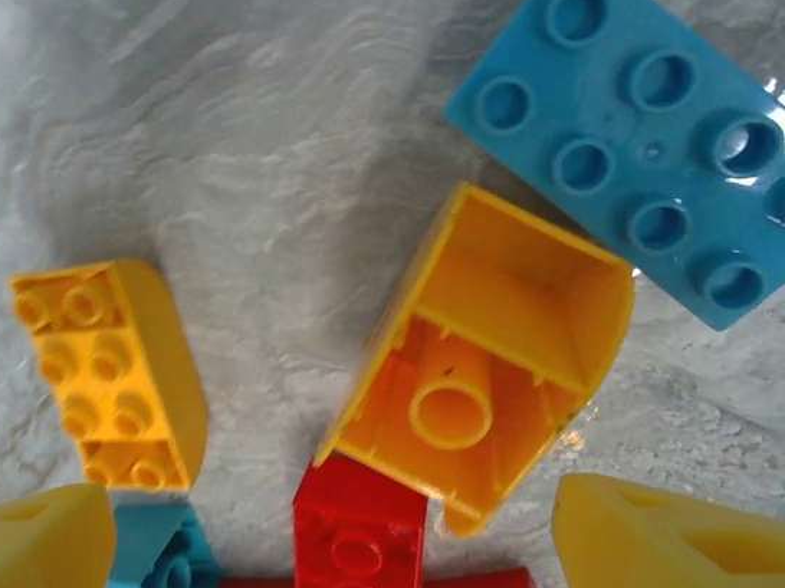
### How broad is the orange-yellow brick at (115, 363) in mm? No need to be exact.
36

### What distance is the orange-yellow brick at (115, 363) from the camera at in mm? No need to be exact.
131

